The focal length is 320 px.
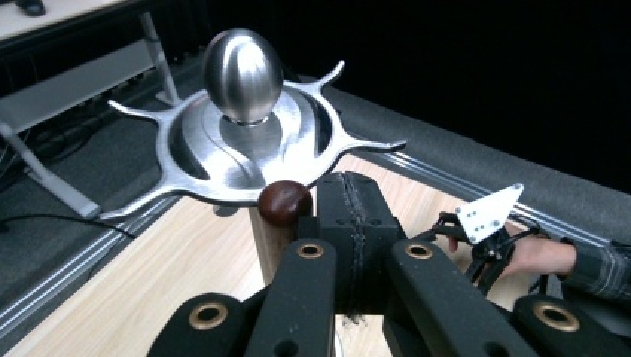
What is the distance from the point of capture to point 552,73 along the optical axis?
1203 millimetres

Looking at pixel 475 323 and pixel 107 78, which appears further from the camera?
pixel 107 78

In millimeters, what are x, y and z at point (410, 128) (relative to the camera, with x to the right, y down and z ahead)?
(509, -271, 1743)

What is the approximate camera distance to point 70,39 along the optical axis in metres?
0.954

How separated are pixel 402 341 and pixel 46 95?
73.26 inches

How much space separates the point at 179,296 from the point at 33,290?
43.98 inches

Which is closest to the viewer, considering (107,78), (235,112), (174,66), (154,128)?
(235,112)

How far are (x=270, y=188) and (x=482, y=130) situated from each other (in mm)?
1615

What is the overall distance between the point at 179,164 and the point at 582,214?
177.1 cm

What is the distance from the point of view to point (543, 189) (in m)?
1.492

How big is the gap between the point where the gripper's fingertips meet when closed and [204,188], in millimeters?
54

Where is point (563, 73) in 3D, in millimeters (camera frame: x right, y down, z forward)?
(918, -390, 1188)

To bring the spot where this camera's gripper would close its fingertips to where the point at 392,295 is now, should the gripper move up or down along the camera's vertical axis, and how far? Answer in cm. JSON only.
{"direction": "down", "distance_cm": 2.0}

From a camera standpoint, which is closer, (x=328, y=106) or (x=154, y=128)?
(x=328, y=106)

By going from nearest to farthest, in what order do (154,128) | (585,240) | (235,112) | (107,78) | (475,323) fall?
(475,323), (235,112), (585,240), (107,78), (154,128)

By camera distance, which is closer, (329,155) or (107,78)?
(329,155)

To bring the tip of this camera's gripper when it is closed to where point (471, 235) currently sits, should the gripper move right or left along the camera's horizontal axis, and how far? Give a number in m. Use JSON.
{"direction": "right", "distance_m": 0.186}

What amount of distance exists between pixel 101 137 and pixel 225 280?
1643mm

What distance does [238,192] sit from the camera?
11.8 cm

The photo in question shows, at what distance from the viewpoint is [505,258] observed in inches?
16.16

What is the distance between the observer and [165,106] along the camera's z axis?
6.398 ft

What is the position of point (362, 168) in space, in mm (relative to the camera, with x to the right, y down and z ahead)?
(98, -21, 680)

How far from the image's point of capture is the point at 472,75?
1.352 m

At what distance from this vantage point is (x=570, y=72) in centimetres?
117.2

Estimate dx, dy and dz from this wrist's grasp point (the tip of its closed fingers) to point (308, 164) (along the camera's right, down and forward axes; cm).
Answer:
(-1.2, -1.4, 2.3)

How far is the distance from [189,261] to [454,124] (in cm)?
139.8

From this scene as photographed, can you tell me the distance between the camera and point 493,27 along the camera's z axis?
1.201m
